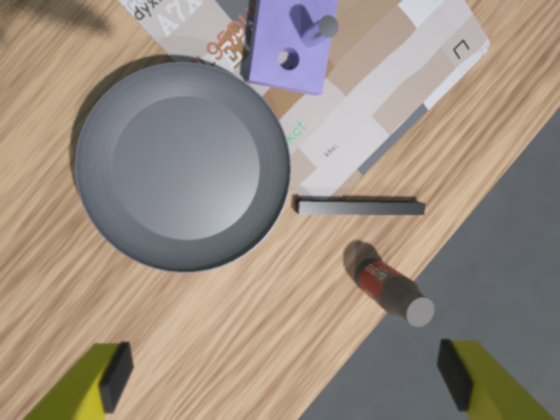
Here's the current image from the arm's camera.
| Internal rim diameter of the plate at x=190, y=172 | 19.7cm |
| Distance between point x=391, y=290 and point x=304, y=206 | 12.4cm |
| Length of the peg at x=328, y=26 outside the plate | 4.9cm |
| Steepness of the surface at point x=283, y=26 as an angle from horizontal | 0° |
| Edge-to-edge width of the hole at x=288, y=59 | 2.1cm |
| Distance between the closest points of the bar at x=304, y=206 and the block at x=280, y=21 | 11.0cm |
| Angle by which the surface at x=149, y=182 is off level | 0° |
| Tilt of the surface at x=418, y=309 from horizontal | 0° |
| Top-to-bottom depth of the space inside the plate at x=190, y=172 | 2.4cm |
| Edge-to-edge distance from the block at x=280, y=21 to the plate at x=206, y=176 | 0.5cm |
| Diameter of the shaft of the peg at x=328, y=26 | 1.8cm |
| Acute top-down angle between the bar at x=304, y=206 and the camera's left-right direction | 3° |
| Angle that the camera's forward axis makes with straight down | 18° |
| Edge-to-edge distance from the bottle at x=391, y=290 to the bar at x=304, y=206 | 5.5cm |
